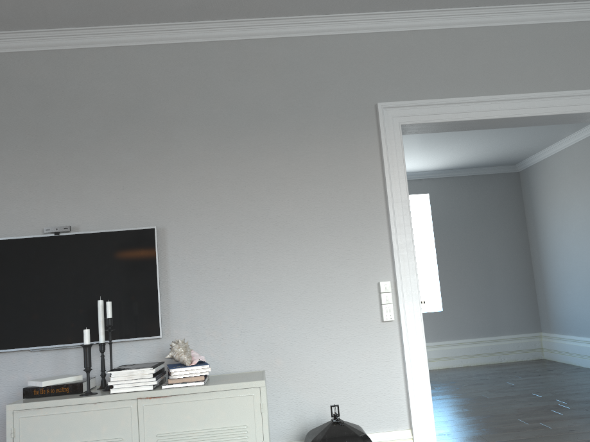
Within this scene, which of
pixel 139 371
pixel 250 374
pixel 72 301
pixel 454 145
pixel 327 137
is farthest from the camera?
pixel 454 145

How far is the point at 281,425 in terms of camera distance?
3074 millimetres

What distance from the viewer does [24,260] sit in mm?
3087

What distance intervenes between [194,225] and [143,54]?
3.45 feet

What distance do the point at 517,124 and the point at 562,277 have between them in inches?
174

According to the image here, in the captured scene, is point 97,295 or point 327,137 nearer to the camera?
point 97,295

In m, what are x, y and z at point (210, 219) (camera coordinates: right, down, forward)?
(-0.47, -0.01, 3.21)

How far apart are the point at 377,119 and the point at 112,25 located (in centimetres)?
161

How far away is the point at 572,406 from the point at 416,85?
128 inches

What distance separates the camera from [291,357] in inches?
123

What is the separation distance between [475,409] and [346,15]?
3.61 metres

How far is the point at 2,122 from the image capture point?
3.22 metres

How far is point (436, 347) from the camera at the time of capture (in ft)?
25.6

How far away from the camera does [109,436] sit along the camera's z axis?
2529 millimetres

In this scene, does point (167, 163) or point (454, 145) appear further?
point (454, 145)

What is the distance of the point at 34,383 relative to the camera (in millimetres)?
2717

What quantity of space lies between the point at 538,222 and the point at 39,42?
666 cm

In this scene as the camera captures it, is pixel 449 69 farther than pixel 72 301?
Yes

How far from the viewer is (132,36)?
10.8 feet

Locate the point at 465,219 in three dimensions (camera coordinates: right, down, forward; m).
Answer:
(2.42, -0.02, 8.08)

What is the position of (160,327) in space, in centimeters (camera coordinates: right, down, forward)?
(-73, 57, 307)

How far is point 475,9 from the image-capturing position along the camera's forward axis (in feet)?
11.1

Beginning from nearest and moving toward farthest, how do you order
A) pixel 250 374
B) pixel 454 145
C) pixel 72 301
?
pixel 250 374, pixel 72 301, pixel 454 145
